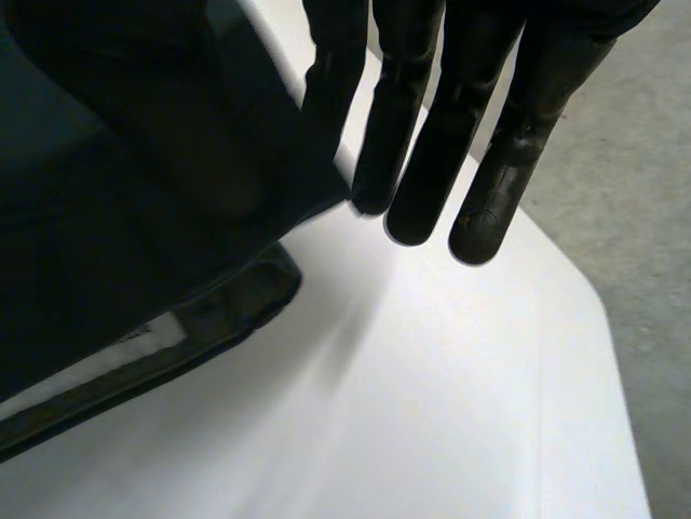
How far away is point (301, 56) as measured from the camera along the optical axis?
39.4 centimetres

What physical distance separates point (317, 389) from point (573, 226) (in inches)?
19.87

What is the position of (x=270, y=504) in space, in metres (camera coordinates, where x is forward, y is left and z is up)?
(0.138, 0.023, -0.081)

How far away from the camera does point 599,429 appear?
1.110ft

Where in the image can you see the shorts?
(131,239)

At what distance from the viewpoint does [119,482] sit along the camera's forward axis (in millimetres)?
116

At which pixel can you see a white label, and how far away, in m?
(141, 341), 0.143 m

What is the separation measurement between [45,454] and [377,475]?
0.386 feet

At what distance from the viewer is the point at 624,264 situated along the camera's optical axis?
21.89 inches

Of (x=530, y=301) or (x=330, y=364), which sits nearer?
(x=330, y=364)

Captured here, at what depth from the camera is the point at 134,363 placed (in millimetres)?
137

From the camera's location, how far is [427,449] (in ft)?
0.66

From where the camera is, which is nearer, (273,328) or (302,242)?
(273,328)

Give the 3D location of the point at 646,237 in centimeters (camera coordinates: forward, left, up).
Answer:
(53.2, -38.5, 2.4)

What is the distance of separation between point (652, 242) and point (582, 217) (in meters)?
0.09

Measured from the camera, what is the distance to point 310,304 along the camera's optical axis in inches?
8.15

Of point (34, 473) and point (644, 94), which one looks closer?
point (34, 473)

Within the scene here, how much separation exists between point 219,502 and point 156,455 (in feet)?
0.08

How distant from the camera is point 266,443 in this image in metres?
0.15
